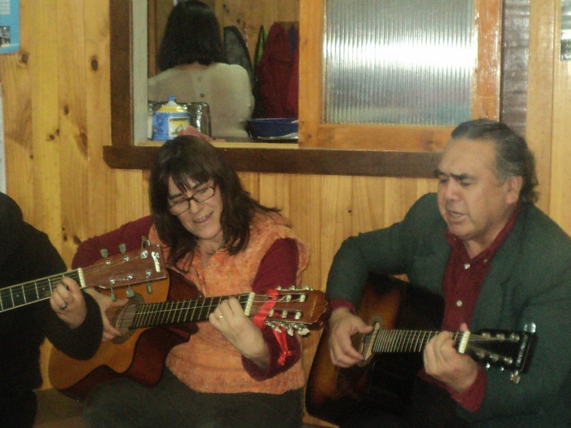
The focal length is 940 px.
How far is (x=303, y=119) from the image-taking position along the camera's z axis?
2.52m

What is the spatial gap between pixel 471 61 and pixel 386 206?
1.38 feet

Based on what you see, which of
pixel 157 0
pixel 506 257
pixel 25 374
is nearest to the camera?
pixel 506 257

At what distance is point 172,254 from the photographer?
236cm

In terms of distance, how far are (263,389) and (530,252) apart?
72 cm

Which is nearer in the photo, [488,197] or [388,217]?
[488,197]

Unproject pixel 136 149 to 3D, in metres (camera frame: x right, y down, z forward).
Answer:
(-0.42, -0.18, 2.64)

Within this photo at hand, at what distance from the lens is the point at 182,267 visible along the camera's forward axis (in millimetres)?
2344

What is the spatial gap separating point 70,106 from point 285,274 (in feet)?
2.97

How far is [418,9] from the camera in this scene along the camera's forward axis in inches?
96.2

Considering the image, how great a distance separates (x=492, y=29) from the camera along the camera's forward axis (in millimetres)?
2354

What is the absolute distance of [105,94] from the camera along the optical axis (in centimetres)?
269

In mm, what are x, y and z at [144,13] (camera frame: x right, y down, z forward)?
(-412, -585, 2761)

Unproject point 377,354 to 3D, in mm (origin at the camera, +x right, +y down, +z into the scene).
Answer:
(210, 322, 2161)

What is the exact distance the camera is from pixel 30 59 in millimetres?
2743

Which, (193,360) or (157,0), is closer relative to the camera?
(193,360)

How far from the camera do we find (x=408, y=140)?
8.05ft

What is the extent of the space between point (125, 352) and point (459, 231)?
0.86 metres

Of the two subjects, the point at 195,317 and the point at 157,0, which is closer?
the point at 195,317

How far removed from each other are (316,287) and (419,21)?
745mm

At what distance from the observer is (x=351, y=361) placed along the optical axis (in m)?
2.14

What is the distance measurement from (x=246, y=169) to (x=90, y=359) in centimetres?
66

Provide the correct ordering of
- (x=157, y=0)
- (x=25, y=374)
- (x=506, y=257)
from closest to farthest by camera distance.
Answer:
(x=506, y=257)
(x=25, y=374)
(x=157, y=0)
